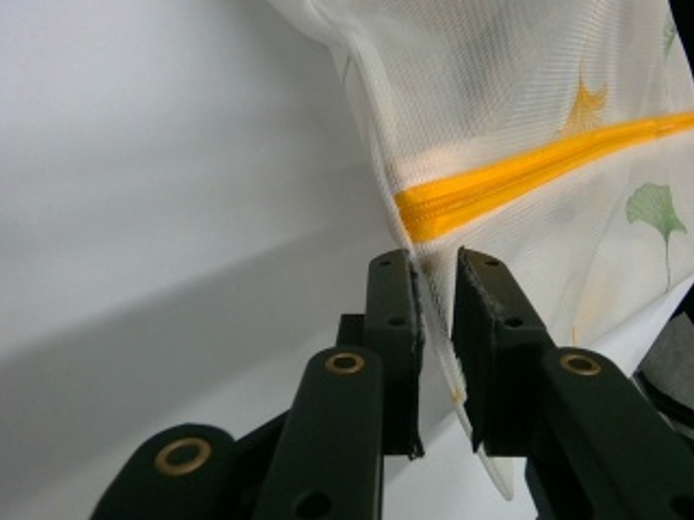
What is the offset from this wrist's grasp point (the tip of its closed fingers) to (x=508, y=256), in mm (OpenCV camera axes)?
(40, -9, 59)

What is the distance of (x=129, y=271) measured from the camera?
13.8 centimetres

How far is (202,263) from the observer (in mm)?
148

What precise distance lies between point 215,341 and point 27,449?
4.8 cm

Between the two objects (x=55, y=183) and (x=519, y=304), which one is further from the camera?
(x=55, y=183)

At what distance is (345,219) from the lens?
17.8cm

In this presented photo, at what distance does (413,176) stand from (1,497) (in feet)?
0.404

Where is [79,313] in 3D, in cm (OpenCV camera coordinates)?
(-6.9, 1.4, 12.9)

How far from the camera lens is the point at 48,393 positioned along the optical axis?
0.120m

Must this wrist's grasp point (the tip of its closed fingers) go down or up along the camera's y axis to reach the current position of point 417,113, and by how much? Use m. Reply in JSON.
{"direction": "up", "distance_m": 0.051}

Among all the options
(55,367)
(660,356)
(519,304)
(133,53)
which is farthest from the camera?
(660,356)

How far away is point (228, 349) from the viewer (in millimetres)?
143

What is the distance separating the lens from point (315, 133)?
0.187m

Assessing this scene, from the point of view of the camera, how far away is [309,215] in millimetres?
172

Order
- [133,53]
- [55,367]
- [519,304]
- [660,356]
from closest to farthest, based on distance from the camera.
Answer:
[519,304]
[55,367]
[133,53]
[660,356]

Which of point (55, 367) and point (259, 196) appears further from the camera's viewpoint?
point (259, 196)

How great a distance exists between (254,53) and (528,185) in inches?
4.67

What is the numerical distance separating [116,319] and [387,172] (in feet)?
0.272

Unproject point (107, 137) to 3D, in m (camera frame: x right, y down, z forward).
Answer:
(-0.072, -0.037, 0.149)

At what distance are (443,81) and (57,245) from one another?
0.397 feet

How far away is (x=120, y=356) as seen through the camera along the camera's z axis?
0.425 feet

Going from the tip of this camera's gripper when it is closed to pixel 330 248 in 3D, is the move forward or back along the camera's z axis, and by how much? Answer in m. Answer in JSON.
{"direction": "forward", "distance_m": 0.059}

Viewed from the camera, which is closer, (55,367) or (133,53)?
(55,367)

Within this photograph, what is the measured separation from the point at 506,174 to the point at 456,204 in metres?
0.034

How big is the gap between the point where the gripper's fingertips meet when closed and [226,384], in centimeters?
6.7

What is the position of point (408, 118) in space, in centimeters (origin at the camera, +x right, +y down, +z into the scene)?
(1.8, -4.1, 13.4)

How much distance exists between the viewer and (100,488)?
0.118 meters
